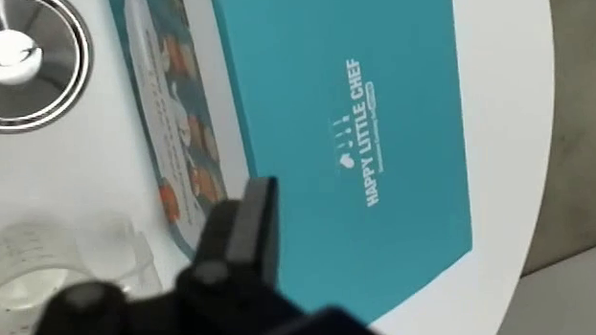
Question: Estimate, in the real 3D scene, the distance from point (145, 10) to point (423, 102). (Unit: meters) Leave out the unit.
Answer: 0.167

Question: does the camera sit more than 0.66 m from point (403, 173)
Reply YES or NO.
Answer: NO

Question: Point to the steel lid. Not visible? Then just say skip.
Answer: (8, 57)

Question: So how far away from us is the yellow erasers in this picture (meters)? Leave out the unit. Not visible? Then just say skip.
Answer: skip

